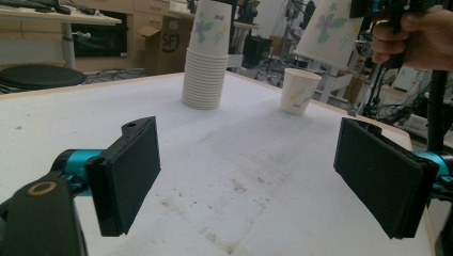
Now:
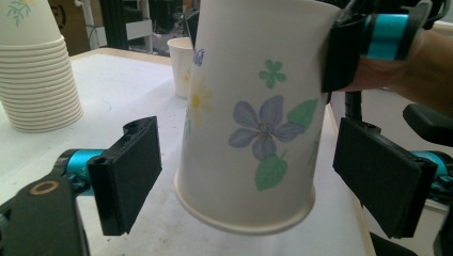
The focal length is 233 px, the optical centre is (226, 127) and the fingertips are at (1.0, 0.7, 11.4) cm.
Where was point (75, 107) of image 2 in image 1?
[218, 99]
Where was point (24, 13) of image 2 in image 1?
[220, 39]
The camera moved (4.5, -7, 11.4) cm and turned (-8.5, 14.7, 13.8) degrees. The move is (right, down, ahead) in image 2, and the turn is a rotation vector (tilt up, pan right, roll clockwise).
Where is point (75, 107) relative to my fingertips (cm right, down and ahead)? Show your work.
Match in image 1: (218, 99)
Lens distortion: small
Corrected for the turn = (218, 99) rotated by (8.5, -14.7, -13.8) degrees = (144, 71)
Parallax in x = 144 - 75 = 69 px
Pixels from centre = 144 - 226 = -82 px
Depth = (focal length * move right - pixels from centre * move ahead) / parallax = (233 * 4.5 - (-82) * 11.4) / 69 = (1048.5 - (-934.8)) / 69 = 1983.3 / 69 = 28.7 cm
Right of the camera ≈ -18.9 cm
Down from the camera ≈ -2.6 cm
From the fingertips = (right, down, depth) - fingertips = (-18.9, -2.6, 28.7) - (1.0, 0.7, 11.4) = (-19.9, -3.3, 17.3) cm
Between the fingers? no
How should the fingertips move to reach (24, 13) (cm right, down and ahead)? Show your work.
Match in image 1: (220, 39)
Lens distortion: small
Corrected for the turn = (220, 39) rotated by (8.5, -14.7, -13.8) degrees = (128, 3)
Parallax in x = 128 - 24 = 104 px
Pixels from centre = 128 - 226 = -98 px
Depth = (focal length * move right - pixels from centre * move ahead) / parallax = (233 * 4.5 - (-98) * 11.4) / 104 = (1048.5 - (-1117.2)) / 104 = 2165.7 / 104 = 20.8 cm
Right of the camera ≈ -18.3 cm
Down from the camera ≈ -10.4 cm
From the fingertips = (right, down, depth) - fingertips = (-18.3, -10.4, 20.8) - (1.0, 0.7, 11.4) = (-19.3, -11.1, 9.4) cm
Between the fingers? no
